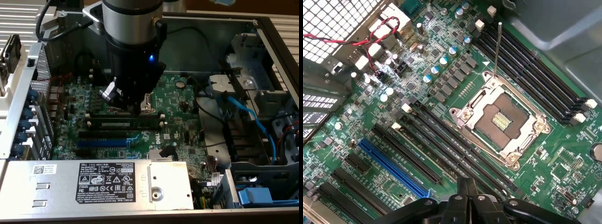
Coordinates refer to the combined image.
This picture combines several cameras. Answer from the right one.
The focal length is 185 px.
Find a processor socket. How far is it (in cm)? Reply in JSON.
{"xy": [501, 121], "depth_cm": 20.9}
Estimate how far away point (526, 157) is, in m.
0.21
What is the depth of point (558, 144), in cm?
21.3
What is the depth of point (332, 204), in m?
0.20
